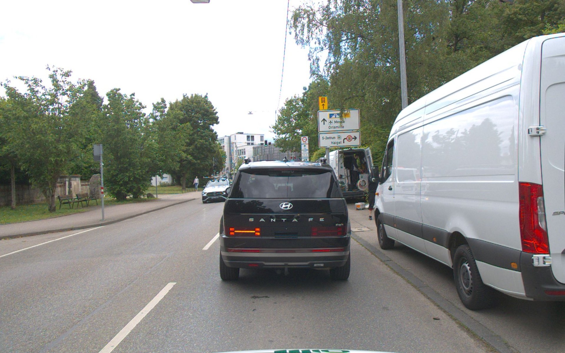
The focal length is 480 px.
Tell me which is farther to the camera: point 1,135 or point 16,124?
point 1,135

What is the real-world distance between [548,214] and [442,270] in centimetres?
351

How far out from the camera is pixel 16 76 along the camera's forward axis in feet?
66.7

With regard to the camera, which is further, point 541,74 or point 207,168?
point 207,168

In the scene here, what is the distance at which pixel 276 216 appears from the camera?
6.10 meters

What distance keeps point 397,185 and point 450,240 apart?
8.16 feet

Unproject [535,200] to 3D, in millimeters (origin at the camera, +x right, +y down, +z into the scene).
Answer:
(2071, 210, 3964)

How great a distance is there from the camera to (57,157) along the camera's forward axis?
2144 centimetres

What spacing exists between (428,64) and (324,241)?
13.9 m

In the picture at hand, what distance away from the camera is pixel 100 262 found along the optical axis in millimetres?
8925

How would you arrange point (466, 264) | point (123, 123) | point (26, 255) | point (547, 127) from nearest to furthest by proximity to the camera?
point (547, 127) < point (466, 264) < point (26, 255) < point (123, 123)

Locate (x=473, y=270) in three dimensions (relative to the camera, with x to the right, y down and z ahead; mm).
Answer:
(2076, 1026, 5286)

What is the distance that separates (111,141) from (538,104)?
109ft

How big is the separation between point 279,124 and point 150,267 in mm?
54864

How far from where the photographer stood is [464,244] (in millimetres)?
5871

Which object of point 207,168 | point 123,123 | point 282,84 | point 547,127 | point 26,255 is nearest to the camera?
point 547,127

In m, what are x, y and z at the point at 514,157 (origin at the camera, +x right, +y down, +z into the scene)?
(2.05, -0.14, 4.29)

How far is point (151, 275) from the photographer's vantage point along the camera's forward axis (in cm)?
735

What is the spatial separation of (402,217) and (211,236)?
5.51 meters

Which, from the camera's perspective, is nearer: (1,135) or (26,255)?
(26,255)

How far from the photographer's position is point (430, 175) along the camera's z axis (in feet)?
21.3

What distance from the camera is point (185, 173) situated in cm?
6092

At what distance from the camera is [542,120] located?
157 inches
